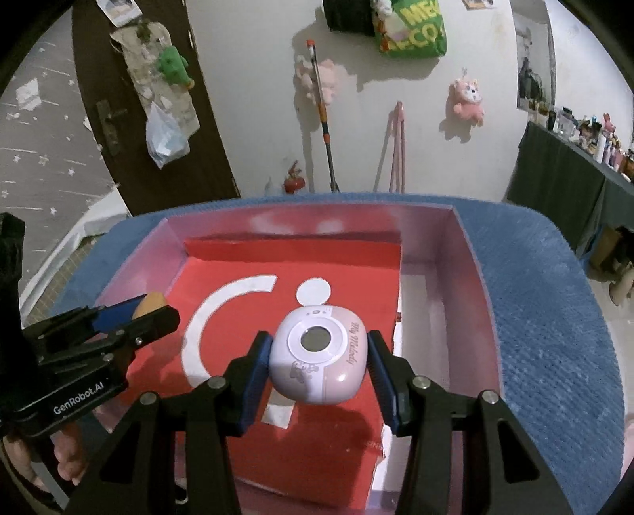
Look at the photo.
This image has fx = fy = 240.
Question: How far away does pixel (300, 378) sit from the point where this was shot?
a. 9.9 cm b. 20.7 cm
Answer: a. 9.9 cm

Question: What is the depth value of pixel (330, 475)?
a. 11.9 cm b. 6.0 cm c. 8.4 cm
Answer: a. 11.9 cm

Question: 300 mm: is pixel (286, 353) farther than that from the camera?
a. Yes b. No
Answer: b. No

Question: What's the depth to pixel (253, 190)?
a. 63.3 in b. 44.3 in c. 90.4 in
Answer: a. 63.3 in

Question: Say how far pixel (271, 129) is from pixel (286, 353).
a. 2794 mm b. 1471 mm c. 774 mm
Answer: b. 1471 mm

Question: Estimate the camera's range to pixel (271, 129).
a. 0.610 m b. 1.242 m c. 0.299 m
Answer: b. 1.242 m

